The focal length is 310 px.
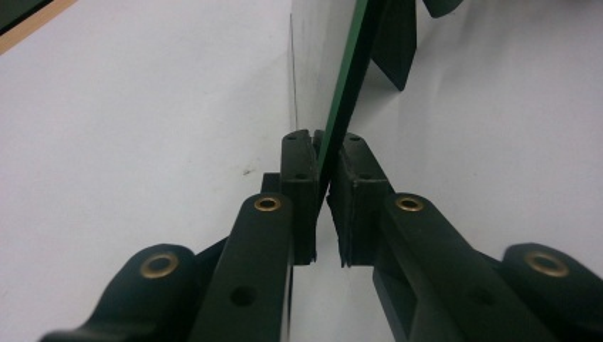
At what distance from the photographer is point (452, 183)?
0.521 feet

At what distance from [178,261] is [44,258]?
0.157 m

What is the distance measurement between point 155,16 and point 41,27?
124 millimetres

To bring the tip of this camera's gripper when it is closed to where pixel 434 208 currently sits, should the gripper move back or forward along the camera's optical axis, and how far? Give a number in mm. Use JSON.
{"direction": "back", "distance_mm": 33}

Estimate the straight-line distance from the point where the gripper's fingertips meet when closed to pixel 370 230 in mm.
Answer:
35

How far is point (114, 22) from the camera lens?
0.299 m

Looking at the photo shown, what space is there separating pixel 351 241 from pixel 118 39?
0.301 meters

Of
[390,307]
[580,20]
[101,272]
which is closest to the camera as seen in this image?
[390,307]

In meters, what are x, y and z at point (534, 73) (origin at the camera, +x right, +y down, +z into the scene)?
(0.147, -0.062, 0.193)

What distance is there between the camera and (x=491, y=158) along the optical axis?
0.163 m

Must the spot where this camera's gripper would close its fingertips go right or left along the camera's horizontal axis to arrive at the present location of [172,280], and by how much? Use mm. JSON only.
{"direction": "left", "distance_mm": 29}

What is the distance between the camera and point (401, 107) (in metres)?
0.191

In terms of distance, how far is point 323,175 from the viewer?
10.0 centimetres

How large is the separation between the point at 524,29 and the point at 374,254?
0.746 ft

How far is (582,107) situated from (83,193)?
29.8 centimetres

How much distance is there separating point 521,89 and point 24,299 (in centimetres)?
29.8

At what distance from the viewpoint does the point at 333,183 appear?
0.099 m

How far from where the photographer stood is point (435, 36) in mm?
226

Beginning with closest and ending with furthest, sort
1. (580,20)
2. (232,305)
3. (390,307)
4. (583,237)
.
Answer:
(232,305) → (390,307) → (583,237) → (580,20)

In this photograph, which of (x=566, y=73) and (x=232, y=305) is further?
(x=566, y=73)

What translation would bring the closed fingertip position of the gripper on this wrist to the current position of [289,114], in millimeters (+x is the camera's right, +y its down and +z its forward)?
(-13, -32, 94)

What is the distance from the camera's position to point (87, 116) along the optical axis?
0.228 metres

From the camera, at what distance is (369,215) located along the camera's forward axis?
83mm

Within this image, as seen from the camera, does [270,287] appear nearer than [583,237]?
Yes

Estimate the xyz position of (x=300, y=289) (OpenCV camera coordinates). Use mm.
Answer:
(0, 54, 140)

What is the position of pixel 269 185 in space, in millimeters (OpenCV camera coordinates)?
(-10, 5, 97)
